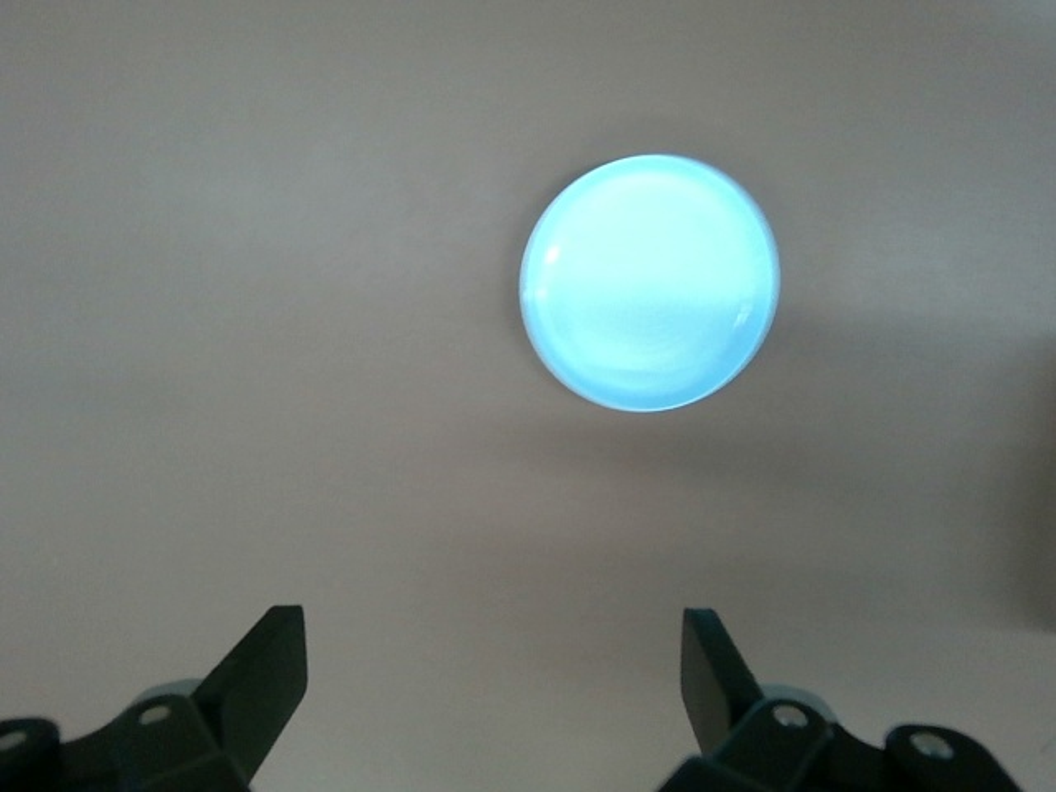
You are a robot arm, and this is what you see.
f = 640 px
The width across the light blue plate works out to 19.0 centimeters.
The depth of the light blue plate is 48.0 centimeters.
